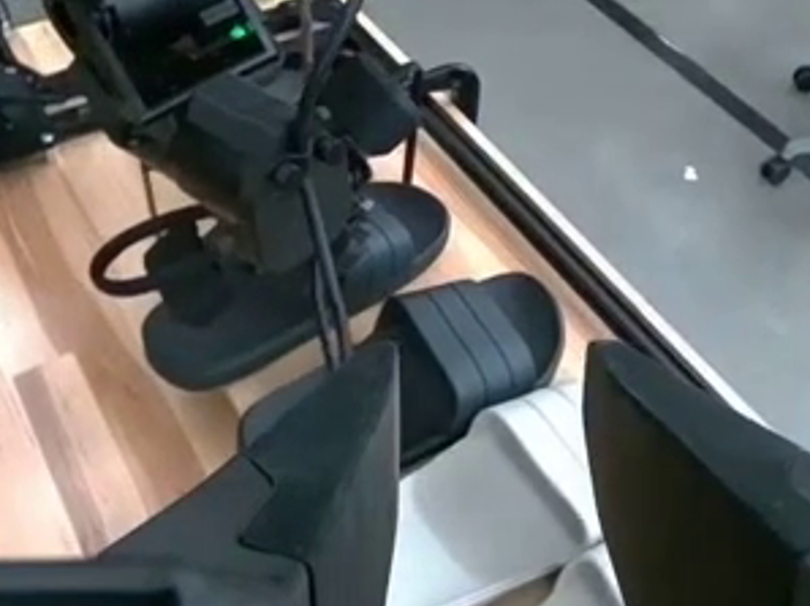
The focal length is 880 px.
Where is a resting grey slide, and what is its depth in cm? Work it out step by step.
Location: (496, 509)
Opposite edges: (449, 448), (519, 586)
Apparent size = √((519 − 449)² + (586 − 448)²) = 155 px
Physical size ≈ 8.9 cm
Depth = focal length × physical size / apparent size = 880 × 8.9 / 155 = 50.5 cm
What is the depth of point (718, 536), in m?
0.070
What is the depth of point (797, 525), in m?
0.063
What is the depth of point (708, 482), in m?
0.071
